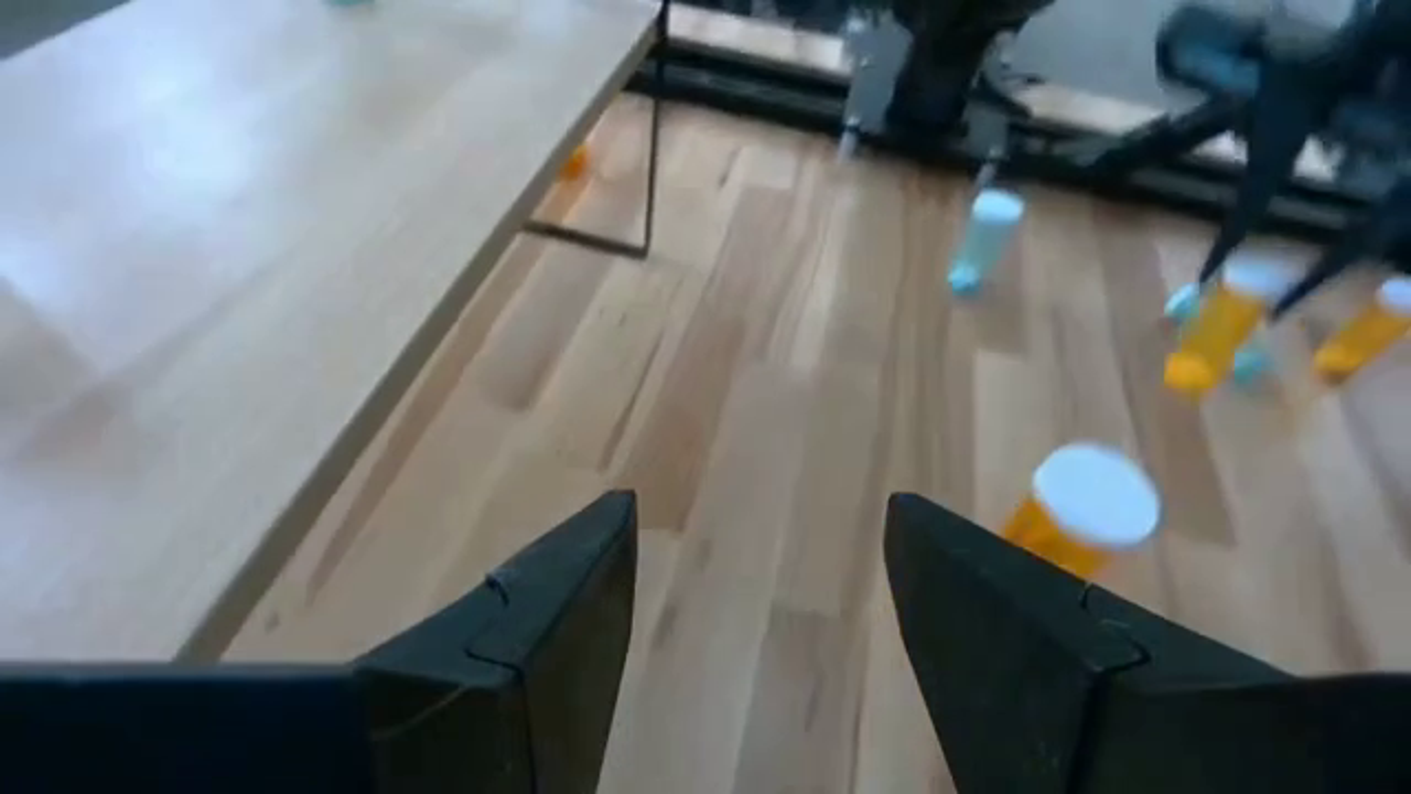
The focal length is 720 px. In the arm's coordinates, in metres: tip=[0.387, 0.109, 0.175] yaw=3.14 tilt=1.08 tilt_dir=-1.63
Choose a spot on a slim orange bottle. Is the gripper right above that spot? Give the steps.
Slim orange bottle: at (1231, 329)
Where the gripper would land: below the picture
Offset right in the picture ≈ 0.294 m
Offset up in the picture ≈ 0.232 m
Picture right, in the arm's axes = (cos(yaw), sin(yaw)) = (cos(3.14), sin(3.14)) = (-1.000, 0.002)
Picture up, in the arm's axes = (-sin(yaw), cos(yaw)) = (-0.002, -1.000)
Move = offset right × picture right + offset up × picture up = 0.294 × (-1.000, 0.002) + 0.232 × (-0.002, -1.000) = (-0.294, -0.231) m
Target = tip + move = (0.387, 0.109) + (-0.294, -0.231) = (0.093, -0.122) m
Length of the move = √((-0.294)² + (-0.231)²) = 0.374 m
Lined up (within 0.02 m)? 0.374 ≥ 0.02, so no
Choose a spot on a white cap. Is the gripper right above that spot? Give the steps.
White cap: at (1094, 492)
Where the gripper would land: below the picture
Offset right in the picture ≈ 0.152 m
Offset up in the picture ≈ 0.100 m
Picture right, in the arm's axes = (cos(yaw), sin(yaw)) = (cos(3.14), sin(3.14)) = (-1.000, 0.002)
Picture up, in the arm's axes = (-sin(yaw), cos(yaw)) = (-0.002, -1.000)
Move = offset right × picture right + offset up × picture up = 0.152 × (-1.000, 0.002) + 0.100 × (-0.002, -1.000) = (-0.152, -0.100) m
Target = tip + move = (0.387, 0.109) + (-0.152, -0.100) = (0.235, 0.009) m
Length of the move = √((-0.152)² + (-0.100)²) = 0.182 m
Lined up (within 0.02 m)? 0.182 ≥ 0.02, so no
